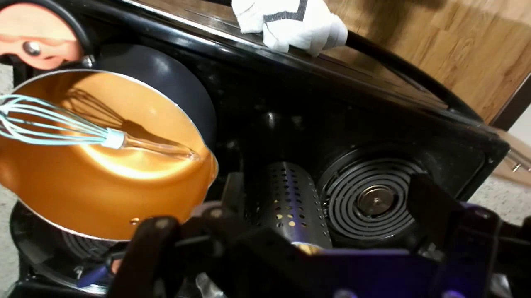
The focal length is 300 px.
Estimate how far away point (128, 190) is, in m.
0.469
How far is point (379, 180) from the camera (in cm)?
53.3
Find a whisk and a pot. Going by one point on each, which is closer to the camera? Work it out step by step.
Whisk: at (59, 128), depth ≈ 33.1 cm
Pot: at (94, 187), depth ≈ 44.2 cm
Depths: 33.1 < 44.2
Closer to the camera: whisk
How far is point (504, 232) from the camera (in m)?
0.111
